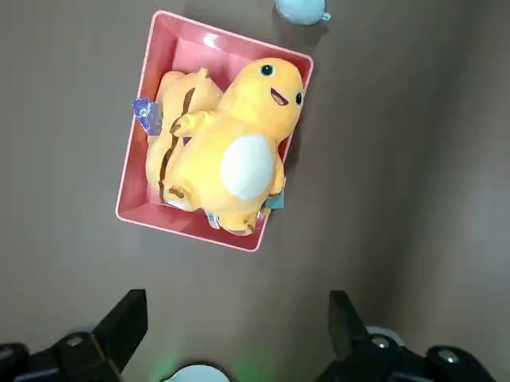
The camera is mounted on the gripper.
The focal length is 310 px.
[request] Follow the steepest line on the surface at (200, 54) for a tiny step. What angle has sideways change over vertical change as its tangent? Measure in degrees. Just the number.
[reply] 89
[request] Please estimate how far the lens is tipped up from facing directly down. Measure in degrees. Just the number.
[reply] 11
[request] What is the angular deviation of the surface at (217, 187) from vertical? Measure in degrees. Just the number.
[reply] 78
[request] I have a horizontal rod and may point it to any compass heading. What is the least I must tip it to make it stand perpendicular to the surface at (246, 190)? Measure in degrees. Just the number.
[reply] 63
